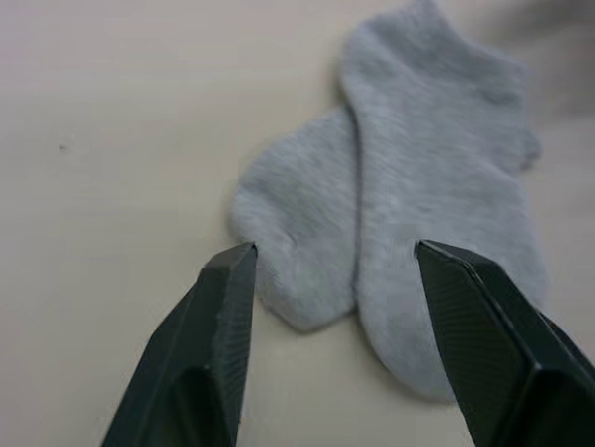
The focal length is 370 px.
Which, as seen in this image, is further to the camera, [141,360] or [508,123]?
[508,123]

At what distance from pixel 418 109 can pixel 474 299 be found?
0.455 ft

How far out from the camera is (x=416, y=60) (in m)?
0.193

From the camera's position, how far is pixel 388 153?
0.562 ft

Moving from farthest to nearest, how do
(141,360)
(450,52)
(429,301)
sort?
(450,52), (429,301), (141,360)

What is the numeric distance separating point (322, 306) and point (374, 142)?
80mm

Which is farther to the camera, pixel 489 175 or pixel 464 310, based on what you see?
pixel 489 175

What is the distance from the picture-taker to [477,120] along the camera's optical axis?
0.184 metres

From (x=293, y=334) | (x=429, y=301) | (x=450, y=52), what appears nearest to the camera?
(x=429, y=301)

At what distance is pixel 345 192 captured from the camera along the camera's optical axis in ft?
0.532

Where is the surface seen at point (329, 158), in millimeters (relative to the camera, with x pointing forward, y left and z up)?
(168, -16, 29)

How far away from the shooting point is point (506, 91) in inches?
7.49

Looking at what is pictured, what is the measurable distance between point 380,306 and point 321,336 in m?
0.027

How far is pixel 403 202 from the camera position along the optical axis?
6.42 inches

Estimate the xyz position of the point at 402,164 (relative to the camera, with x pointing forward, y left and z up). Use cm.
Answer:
(17.0, -5.0, 2.7)

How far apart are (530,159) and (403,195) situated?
0.071m

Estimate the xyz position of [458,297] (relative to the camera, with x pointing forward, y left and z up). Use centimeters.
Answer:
(7.4, -3.3, -1.5)

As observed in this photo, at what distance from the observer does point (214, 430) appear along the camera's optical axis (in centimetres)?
6.1

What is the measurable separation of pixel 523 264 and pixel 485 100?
3.48 inches

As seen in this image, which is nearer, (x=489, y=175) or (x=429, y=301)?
(x=429, y=301)

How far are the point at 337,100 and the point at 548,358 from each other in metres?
0.151

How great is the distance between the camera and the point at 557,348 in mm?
57

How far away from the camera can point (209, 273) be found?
0.073 m
